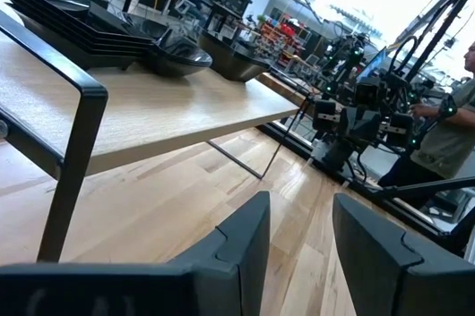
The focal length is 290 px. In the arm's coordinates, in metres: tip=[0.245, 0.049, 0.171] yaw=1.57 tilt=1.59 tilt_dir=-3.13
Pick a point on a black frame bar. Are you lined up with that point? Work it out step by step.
Black frame bar: at (66, 166)
Where the gripper would land if lowered straight down: below the image
Gap right in the image: about -0.093 m
Gap up in the image: about 0.018 m
Image right, in the arm's axes = (cos(yaw), sin(yaw)) = (cos(1.57), sin(1.57)) = (0.001, 1.000)
Image up, in the arm's axes = (-sin(yaw), cos(yaw)) = (-1.000, 0.001)
Move = gap right * image right + gap up * image up = -0.093 * (0.001, 1.000) + 0.018 * (-1.000, 0.001) = (-0.018, -0.093) m
New position = tip + move = (0.245, 0.049) + (-0.018, -0.093) = (0.227, -0.044) m
Distance to move = sqrt((-0.018)^2 + (-0.093)^2) = 0.095 m
Lined up (within 0.02 m)? 0.095 >= 0.02, so no
